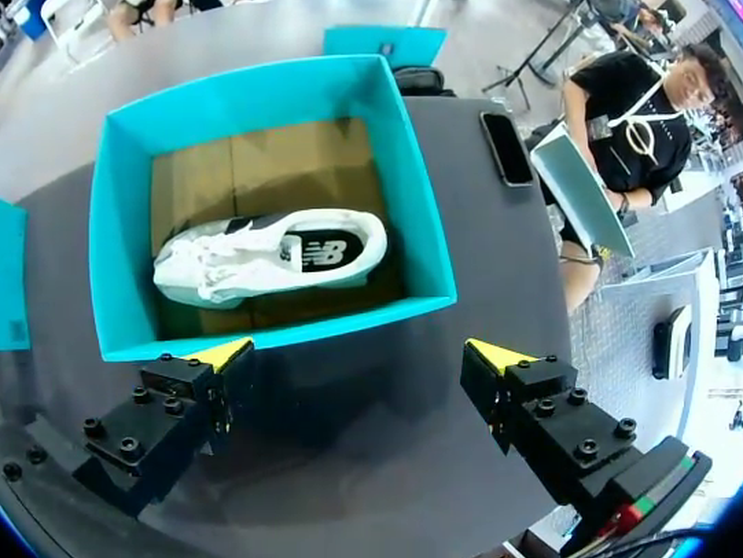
[INFO] true width of the white shoe: 8 cm.
[INFO] depth reading for the white shoe: 28 cm.
